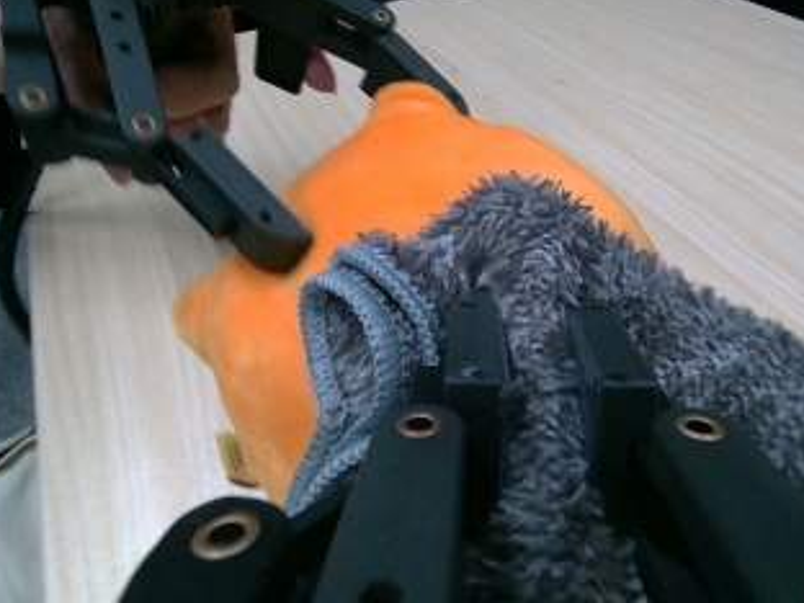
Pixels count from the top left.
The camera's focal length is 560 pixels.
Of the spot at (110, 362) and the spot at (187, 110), the spot at (110, 362) is lower.
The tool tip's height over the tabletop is 9.7 centimeters.
